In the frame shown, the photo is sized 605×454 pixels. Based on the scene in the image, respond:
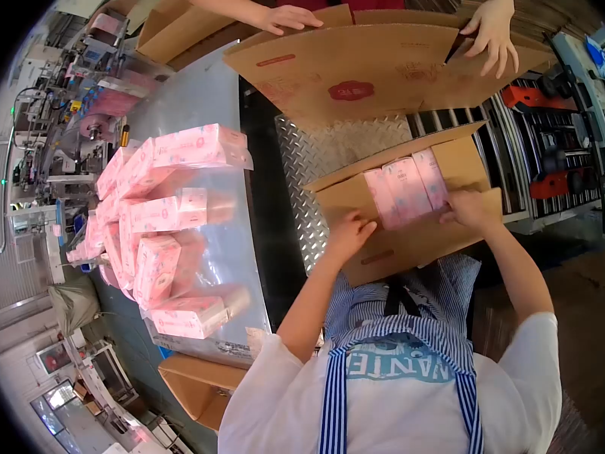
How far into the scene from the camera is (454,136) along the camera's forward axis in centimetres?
44.7

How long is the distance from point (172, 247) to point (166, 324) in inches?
9.73

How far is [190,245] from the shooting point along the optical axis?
74.1 cm

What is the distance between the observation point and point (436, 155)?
472 mm

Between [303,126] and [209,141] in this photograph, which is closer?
[209,141]

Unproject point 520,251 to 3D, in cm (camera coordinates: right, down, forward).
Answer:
(37.5, 3.9, 26.8)

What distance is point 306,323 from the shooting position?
36.2 cm

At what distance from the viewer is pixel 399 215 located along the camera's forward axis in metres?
0.531

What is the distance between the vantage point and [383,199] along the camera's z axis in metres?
0.539

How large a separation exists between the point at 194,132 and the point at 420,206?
1.861 ft

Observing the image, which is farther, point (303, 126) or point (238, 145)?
point (303, 126)

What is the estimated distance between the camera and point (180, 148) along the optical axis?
49.6 cm

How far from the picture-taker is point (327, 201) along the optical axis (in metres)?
0.560

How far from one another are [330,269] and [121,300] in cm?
255.3

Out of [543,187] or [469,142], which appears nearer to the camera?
[469,142]

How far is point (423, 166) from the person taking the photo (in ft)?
1.626

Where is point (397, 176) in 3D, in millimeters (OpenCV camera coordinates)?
(229, -125, 523)

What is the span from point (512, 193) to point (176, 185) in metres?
1.339

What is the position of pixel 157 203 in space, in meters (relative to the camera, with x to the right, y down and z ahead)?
(-0.395, -0.066, 0.542)

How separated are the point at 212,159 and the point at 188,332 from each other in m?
0.481

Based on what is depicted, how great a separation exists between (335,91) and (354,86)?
51 millimetres
